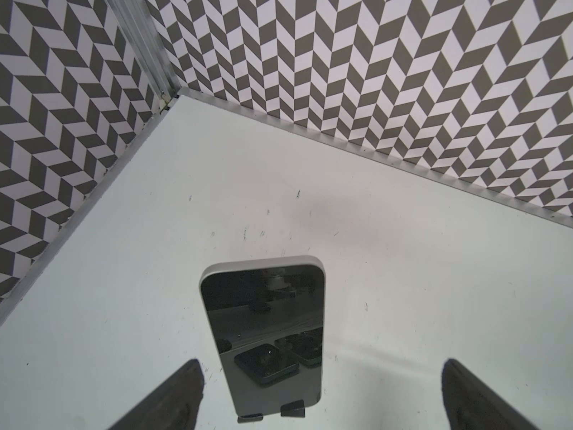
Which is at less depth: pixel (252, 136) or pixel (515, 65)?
pixel (515, 65)
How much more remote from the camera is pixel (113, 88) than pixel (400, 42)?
12.6 cm
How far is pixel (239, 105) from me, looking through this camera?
45.1 cm
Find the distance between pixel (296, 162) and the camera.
38.9 cm
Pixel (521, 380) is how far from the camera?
24.2 cm
